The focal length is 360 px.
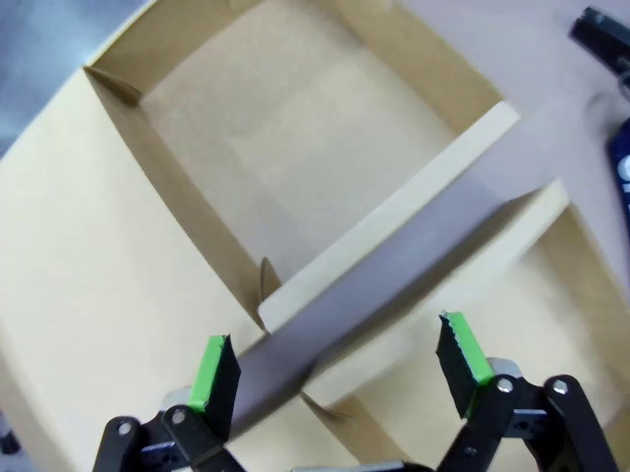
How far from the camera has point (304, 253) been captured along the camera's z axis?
0.857ft

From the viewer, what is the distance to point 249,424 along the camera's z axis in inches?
7.03

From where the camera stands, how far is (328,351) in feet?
0.761

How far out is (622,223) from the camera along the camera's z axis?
23.4 centimetres

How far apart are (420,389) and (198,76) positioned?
1.040ft

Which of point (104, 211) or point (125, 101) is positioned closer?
point (104, 211)

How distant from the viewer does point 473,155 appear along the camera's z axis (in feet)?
0.541

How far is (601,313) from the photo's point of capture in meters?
0.199

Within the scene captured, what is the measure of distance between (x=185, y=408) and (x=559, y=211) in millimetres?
199

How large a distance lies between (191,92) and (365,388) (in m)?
0.281

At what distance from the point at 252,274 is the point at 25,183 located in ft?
0.591

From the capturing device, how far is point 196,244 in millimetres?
188

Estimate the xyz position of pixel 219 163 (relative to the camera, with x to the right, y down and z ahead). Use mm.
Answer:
(-76, -62, 273)

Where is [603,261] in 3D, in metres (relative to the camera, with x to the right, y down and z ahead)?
(0.184, 0.013, 0.174)

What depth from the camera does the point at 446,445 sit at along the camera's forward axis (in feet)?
0.781

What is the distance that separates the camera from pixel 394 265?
0.255 m

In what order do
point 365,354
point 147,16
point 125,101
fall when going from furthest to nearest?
point 125,101 > point 147,16 > point 365,354

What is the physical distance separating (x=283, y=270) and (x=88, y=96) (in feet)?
0.631

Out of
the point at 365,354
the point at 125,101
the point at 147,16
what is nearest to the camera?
the point at 365,354

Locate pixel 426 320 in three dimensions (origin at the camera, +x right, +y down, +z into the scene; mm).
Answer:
(55, 39, 168)

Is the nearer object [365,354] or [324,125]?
[365,354]

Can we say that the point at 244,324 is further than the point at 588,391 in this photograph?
No

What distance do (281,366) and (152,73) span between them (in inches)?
10.66
